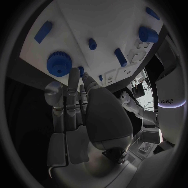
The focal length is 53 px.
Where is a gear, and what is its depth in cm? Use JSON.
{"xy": [58, 64], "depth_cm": 9.0}
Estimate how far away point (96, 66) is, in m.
0.14
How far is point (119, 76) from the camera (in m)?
0.27
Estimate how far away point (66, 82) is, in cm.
18.7
